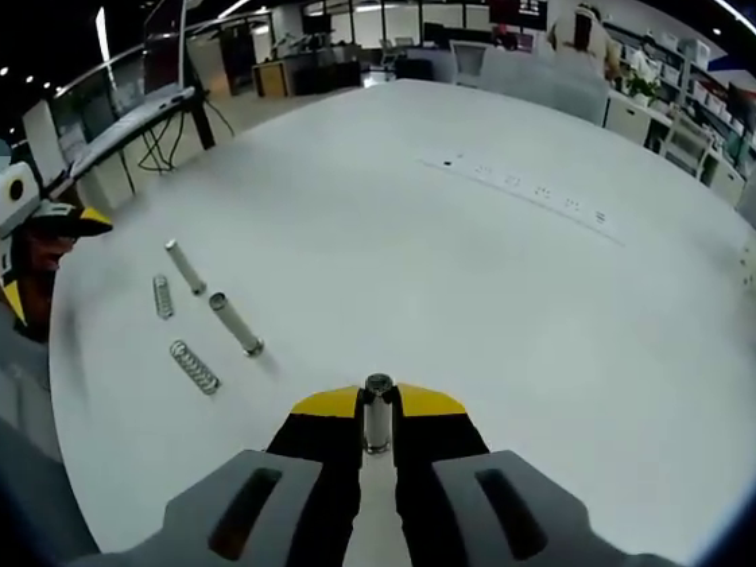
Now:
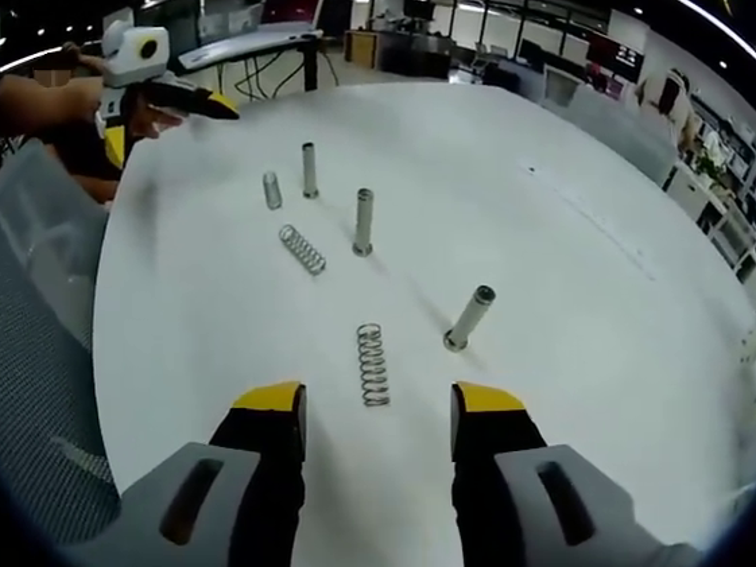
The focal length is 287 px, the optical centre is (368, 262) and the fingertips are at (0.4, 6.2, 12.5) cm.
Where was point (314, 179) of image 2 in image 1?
[195, 275]
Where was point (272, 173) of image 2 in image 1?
[161, 275]
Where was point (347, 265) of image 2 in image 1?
[241, 372]
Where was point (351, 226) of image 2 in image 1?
[239, 323]
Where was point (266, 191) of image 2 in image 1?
[156, 299]
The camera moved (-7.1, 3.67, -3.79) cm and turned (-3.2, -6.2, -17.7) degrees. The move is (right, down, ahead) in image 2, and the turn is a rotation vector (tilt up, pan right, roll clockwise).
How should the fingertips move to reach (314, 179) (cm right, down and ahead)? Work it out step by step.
Match in image 1: (195, 275)
Lens distortion: too large to triangulate
Depth ≈ 27.2 cm
Right of the camera ≈ -5.3 cm
Down from the camera ≈ -8.2 cm
Offset = (right, down, depth) - fingertips = (-5.3, -8.2, 27.2) - (0.4, 6.2, 12.5) = (-5.7, -14.4, 14.7) cm
Between the fingers? no
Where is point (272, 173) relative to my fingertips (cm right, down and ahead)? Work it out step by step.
Match in image 1: (161, 275)
Lens distortion: too large to triangulate
Depth ≈ 29.1 cm
Right of the camera ≈ -10.5 cm
Down from the camera ≈ -9.8 cm
Offset = (right, down, depth) - fingertips = (-10.5, -9.8, 29.1) - (0.4, 6.2, 12.5) = (-10.9, -16.0, 16.6) cm
Between the fingers? no
